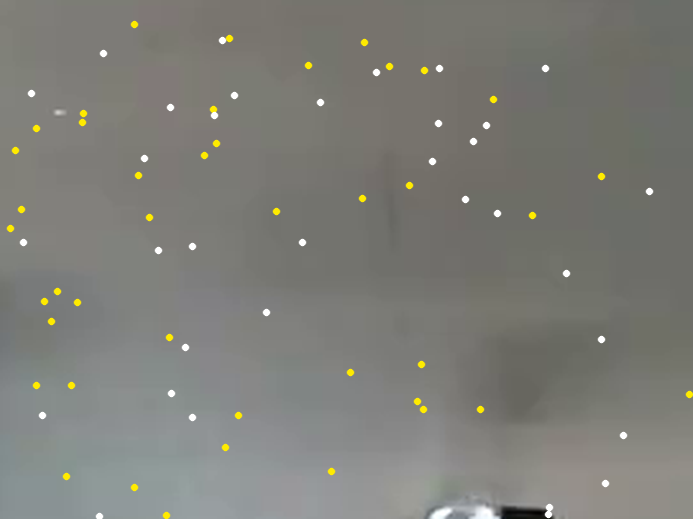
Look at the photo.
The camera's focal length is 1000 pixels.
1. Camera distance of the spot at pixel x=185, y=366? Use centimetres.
32.2 cm
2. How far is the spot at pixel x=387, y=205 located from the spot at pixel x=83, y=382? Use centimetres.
11.7 cm
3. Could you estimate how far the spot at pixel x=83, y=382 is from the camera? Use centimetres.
32.4 cm
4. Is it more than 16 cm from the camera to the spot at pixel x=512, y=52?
yep
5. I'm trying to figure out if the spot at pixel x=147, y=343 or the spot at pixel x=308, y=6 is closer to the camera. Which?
the spot at pixel x=308, y=6
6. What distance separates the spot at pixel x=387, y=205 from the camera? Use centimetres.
29.4 cm
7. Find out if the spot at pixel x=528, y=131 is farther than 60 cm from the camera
nope
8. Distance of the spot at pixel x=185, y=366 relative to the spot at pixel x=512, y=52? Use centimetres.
14.3 cm
